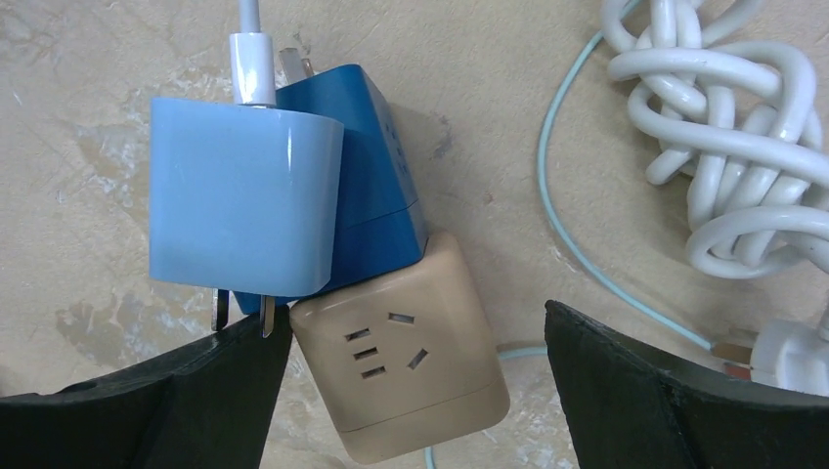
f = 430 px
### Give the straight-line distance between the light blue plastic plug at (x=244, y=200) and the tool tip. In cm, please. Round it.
7 centimetres

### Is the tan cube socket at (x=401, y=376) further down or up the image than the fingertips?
down

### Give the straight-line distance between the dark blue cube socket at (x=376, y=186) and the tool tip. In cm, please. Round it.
5 centimetres

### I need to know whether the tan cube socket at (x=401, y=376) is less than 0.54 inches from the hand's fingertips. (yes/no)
no

